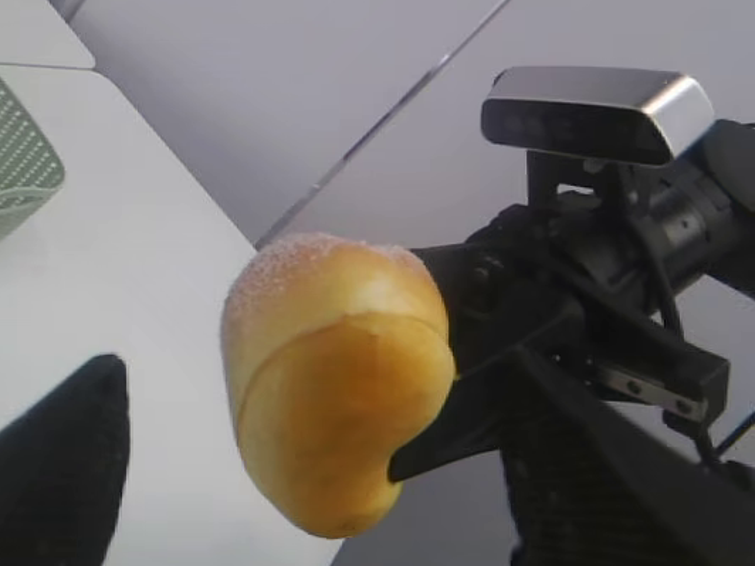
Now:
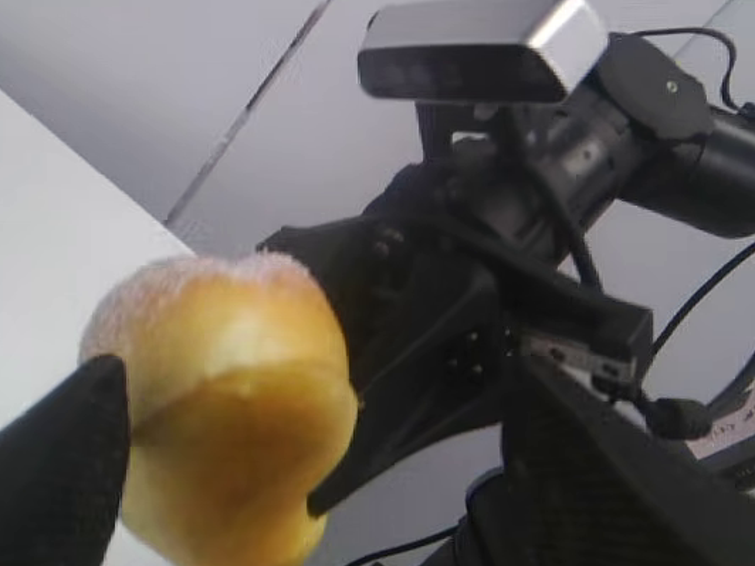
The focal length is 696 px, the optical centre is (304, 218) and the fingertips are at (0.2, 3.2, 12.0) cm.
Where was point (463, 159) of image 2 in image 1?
[566, 207]
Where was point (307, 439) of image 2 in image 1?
[414, 383]
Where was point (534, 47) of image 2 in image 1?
[647, 114]
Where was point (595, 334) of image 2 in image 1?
[671, 373]
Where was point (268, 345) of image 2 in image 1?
[396, 301]
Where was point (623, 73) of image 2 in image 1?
[730, 157]
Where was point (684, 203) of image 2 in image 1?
out of view
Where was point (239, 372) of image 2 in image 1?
[372, 314]
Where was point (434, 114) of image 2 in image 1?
[544, 164]
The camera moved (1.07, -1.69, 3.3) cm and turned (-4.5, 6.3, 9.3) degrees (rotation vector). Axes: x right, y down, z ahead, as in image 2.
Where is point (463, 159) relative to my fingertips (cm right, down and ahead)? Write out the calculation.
In image 1: (566, 207)
Lens distortion: small
Corrected for the turn = (566, 207) rotated by (4.5, -6.3, -9.3) degrees = (474, 119)
Disparity in y = 119 - 159 = -40 px
Pixels from centre = 119 - 218 = -99 px
Depth = (focal length * move down - pixels from centre * move ahead) / disparity = (696 * (-1.69) - (-99) * 3.3) / (-40) = (-1176.24 - (-326.7)) / (-40) = -849.54 / (-40) = 21.2 cm
Right of the camera = (x - centre x) * depth / focal length = (463 - 304) * 21.2 / 696 = 4.8 cm
Down from the camera = (y - centre y) * depth / focal length = (159 - 218) * 21.2 / 696 = -1.8 cm
Offset = (right, down, depth) - fingertips = (4.8, -1.8, 21.2) - (0.2, 3.2, 12.0) = (4.6, -5.0, 9.2) cm
Between the fingers? no
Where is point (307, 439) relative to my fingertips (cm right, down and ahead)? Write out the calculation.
In image 1: (414, 383)
Lens distortion: small
Corrected for the turn = (414, 383) rotated by (4.5, -6.3, -9.3) degrees = (356, 311)
Disparity in y = 311 - 439 = -128 px
Pixels from centre = 311 - 218 = 93 px
Depth = (focal length * move down - pixels from centre * move ahead) / disparity = (696 * (-1.69) - 93 * 3.3) / (-128) = (-1176.24 - 306.9) / (-128) = -1483.14 / (-128) = 11.6 cm
Right of the camera = (x - centre x) * depth / focal length = (307 - 304) * 11.6 / 696 = 0.0 cm
Down from the camera = (y - centre y) * depth / focal length = (439 - 218) * 11.6 / 696 = 3.7 cm
Offset = (right, down, depth) - fingertips = (0.0, 3.7, 11.6) - (0.2, 3.2, 12.0) = (-0.2, 0.5, -0.4) cm
Between the fingers? yes
